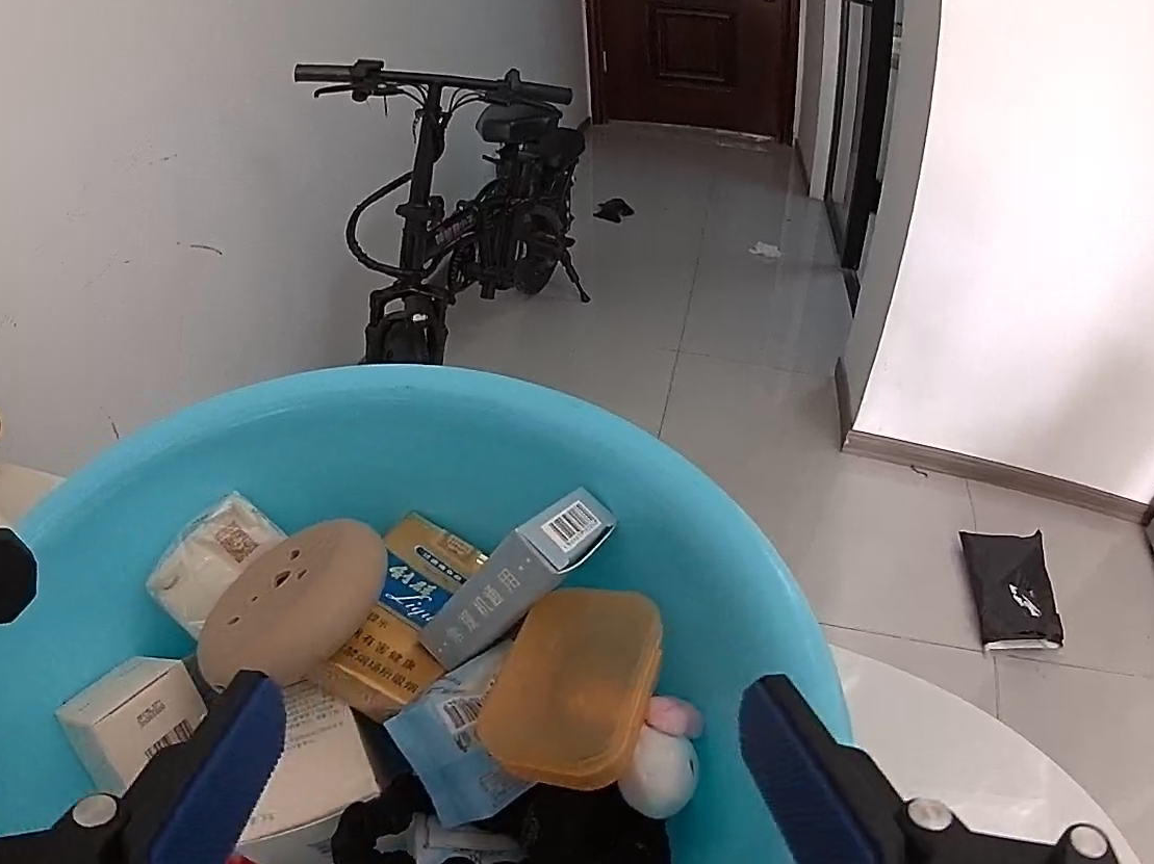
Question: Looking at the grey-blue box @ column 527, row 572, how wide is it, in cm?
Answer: about 1.9 cm

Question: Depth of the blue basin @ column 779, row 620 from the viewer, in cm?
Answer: about 16.1 cm

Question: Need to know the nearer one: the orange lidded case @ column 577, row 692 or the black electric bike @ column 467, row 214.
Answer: the orange lidded case

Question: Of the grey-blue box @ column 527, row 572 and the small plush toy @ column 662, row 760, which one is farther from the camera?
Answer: the grey-blue box

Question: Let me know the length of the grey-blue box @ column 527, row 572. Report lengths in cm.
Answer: about 7.7 cm

